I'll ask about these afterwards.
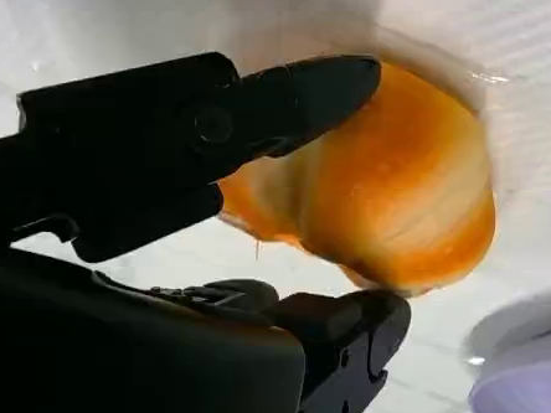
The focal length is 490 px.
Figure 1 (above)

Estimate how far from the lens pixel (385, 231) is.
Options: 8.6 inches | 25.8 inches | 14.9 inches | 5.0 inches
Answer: 5.0 inches
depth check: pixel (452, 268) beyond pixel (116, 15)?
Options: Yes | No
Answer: No
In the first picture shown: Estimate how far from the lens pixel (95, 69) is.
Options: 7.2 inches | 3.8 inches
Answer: 7.2 inches
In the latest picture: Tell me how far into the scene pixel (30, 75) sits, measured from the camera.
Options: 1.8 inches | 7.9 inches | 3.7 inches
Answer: 7.9 inches
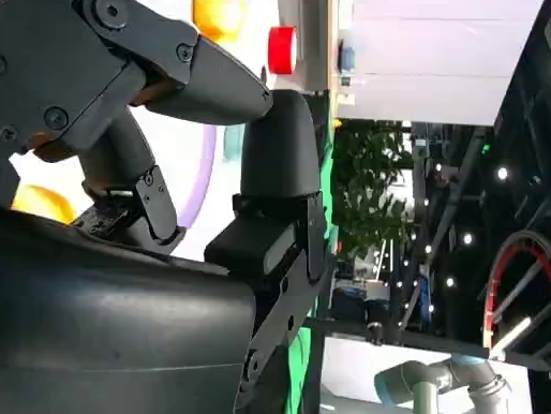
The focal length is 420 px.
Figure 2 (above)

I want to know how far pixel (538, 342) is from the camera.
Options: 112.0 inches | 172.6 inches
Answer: 172.6 inches
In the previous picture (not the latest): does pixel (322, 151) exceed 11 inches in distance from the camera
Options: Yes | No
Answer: No
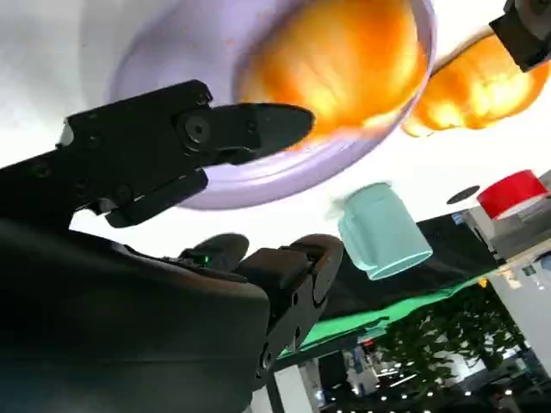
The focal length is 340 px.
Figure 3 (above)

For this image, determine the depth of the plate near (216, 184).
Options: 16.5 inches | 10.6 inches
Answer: 10.6 inches
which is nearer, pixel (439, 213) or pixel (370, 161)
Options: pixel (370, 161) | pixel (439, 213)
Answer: pixel (370, 161)
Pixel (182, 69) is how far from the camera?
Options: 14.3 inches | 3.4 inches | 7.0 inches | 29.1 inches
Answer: 7.0 inches
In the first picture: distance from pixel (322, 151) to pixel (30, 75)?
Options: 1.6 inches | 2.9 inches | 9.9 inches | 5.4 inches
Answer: 5.4 inches
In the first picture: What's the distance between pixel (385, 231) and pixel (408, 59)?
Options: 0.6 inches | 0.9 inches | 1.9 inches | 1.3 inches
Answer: 1.9 inches
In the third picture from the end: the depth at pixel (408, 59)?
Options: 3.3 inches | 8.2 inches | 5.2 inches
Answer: 5.2 inches
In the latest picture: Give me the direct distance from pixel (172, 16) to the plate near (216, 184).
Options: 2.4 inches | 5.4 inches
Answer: 5.4 inches
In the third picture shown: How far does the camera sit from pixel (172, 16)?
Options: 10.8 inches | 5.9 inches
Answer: 5.9 inches
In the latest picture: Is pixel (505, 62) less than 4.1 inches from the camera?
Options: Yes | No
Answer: No
